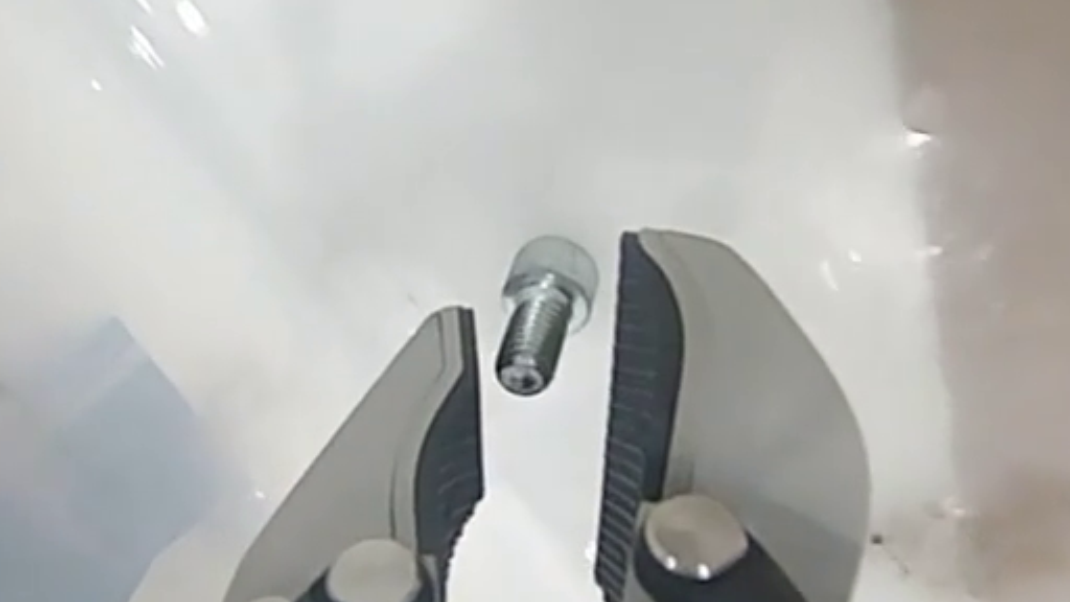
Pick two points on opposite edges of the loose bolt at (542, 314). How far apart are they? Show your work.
Real size ≈ 2.4 cm
Edges: (515, 396), (567, 239)
Size in the image = √((567 - 515)² + (396 - 239)²) = 165 px
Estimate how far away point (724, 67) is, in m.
0.12
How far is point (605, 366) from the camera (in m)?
0.15
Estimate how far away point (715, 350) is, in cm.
10.5
